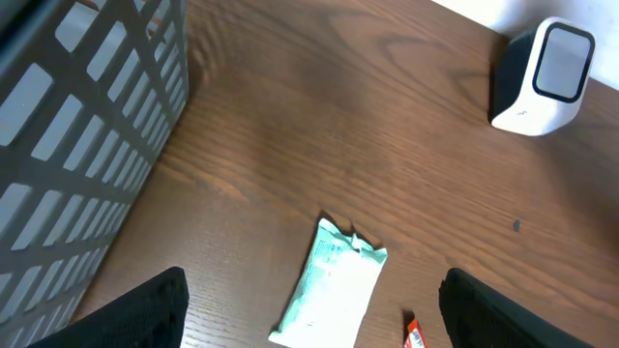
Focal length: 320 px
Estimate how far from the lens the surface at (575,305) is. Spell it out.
Sixteen inches

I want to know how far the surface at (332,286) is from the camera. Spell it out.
Thirteen inches

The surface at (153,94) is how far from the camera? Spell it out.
Eight inches

